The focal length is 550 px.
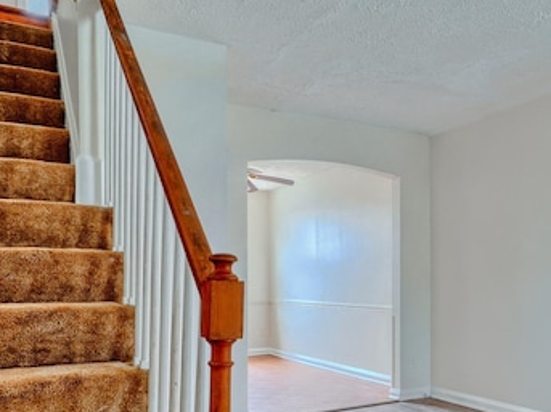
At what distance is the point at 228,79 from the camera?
4092 mm

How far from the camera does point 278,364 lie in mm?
7297

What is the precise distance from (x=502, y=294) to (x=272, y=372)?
10.8 feet

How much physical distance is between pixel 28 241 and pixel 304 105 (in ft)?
8.65

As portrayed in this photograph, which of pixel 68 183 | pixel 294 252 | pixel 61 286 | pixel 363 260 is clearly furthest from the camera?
pixel 294 252

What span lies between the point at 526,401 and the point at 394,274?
5.40 feet

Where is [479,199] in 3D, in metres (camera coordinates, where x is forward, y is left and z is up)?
(4.61, -1.77, 0.06)

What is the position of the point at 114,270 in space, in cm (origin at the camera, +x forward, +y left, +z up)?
(236, 65, -27)

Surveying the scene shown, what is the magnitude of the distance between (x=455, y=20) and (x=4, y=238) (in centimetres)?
249

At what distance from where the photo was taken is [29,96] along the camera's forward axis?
3.26m

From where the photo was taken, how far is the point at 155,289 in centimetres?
181

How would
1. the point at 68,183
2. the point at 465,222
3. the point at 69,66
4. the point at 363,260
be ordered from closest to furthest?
the point at 68,183 → the point at 69,66 → the point at 465,222 → the point at 363,260

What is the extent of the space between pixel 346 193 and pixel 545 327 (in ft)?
10.8

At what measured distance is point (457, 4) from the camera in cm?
288

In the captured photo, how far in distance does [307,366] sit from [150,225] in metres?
5.62

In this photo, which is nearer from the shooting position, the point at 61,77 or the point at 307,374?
the point at 61,77

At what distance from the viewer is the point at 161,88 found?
3.47 meters

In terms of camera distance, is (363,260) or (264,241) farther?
(264,241)

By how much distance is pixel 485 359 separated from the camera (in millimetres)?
4363

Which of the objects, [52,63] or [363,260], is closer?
[52,63]

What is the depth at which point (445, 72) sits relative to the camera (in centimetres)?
376

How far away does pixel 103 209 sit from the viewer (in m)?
2.60

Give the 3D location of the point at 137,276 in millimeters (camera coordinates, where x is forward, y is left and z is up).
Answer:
(2109, 504, -269)
